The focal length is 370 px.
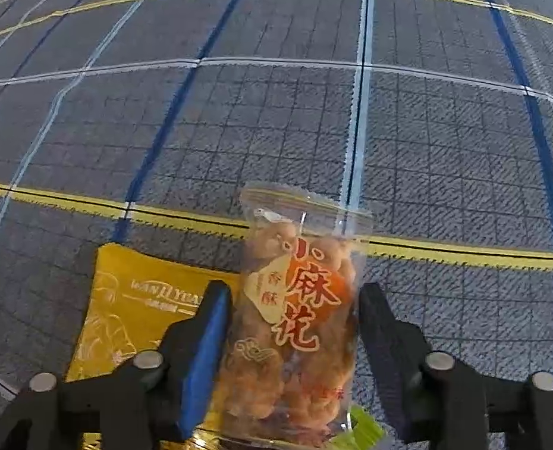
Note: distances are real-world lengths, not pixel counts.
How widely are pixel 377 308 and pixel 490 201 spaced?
92 millimetres

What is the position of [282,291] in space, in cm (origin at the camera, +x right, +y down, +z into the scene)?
(0.2, 2.0, 11.1)

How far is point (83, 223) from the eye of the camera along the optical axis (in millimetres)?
173

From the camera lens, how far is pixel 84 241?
16.7cm

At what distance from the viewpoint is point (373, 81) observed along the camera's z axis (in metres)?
0.190

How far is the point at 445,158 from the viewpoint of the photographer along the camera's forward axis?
0.533ft

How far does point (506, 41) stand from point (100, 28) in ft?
1.096

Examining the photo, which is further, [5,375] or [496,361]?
[5,375]

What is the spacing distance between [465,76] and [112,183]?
0.212 meters

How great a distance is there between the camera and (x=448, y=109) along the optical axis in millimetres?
175

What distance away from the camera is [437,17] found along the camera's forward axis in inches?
8.47

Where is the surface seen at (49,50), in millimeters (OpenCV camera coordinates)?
(-218, -158, 268)

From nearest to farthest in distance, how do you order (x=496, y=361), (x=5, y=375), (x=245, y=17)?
1. (x=496, y=361)
2. (x=5, y=375)
3. (x=245, y=17)

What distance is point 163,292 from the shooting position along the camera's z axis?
0.134 meters

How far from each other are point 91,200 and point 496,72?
252 millimetres

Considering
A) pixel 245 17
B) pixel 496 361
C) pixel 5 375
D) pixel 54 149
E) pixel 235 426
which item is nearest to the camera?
pixel 235 426

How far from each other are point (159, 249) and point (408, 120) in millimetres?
138

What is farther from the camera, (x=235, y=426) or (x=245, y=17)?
(x=245, y=17)

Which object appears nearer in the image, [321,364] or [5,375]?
[321,364]

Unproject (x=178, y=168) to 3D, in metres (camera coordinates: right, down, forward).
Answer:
(-0.050, -0.028, 0.179)

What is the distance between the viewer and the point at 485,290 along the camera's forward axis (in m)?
0.132

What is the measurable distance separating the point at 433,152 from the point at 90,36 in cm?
29.3

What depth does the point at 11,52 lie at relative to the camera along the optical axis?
11.32 inches
